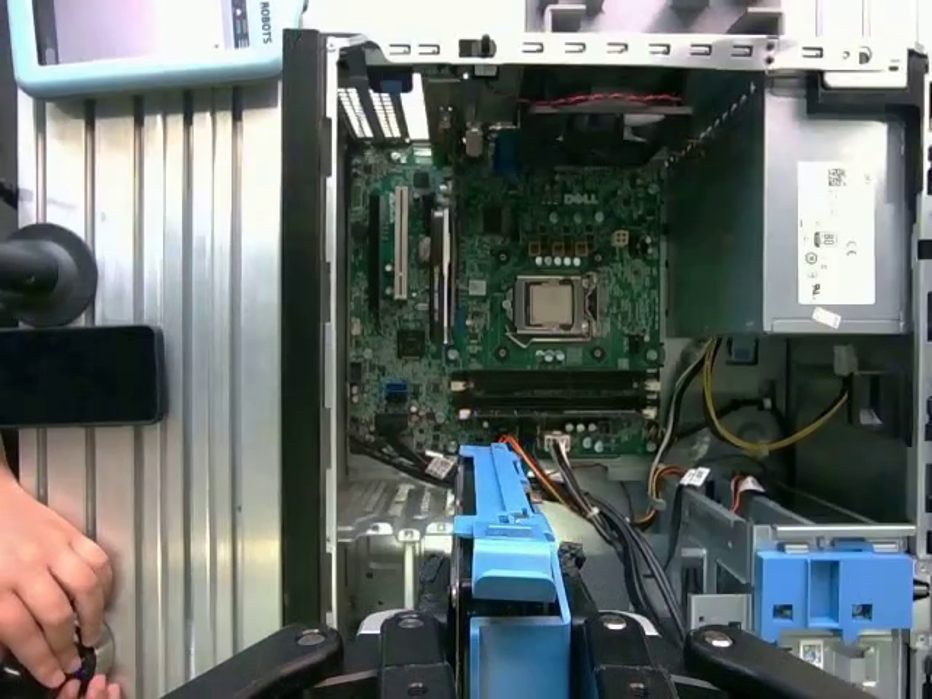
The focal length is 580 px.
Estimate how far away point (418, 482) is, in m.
0.438
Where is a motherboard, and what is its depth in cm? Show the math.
Location: (506, 309)
Endpoints: (349, 296), (661, 308)
Size in pixels = sqrt((661 - 349)^2 + (308 - 296)^2) = 312 px
Physical size: about 24.5 cm
Distance from the camera = focal length * physical size / size in pixels = 580 * 24.5 / 312 = 45.5 cm
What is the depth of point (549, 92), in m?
0.312
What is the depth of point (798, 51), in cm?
29.9
